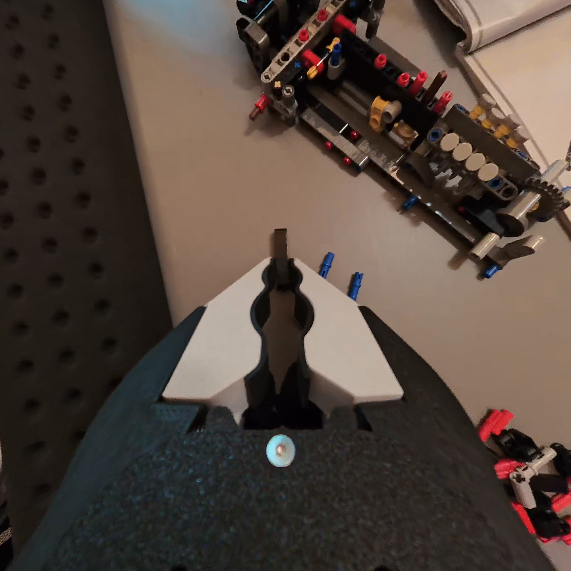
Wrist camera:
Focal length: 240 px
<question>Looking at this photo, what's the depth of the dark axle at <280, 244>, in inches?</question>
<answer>Approximately 6 in</answer>
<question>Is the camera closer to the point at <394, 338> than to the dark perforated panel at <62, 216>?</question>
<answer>Yes</answer>
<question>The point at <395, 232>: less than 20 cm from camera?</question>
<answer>Yes</answer>
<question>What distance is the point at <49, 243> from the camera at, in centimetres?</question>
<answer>Approximately 14 cm</answer>
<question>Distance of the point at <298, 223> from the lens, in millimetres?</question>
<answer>Approximately 157 mm</answer>
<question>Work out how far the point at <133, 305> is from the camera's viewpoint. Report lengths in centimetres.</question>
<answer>Approximately 14 cm</answer>
